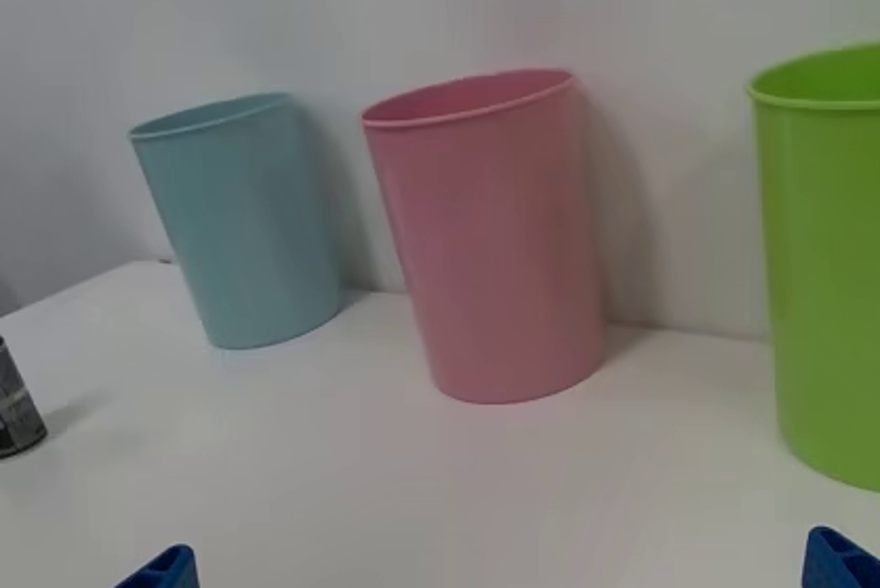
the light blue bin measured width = 14.2 cm.
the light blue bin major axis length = 25.7 cm.
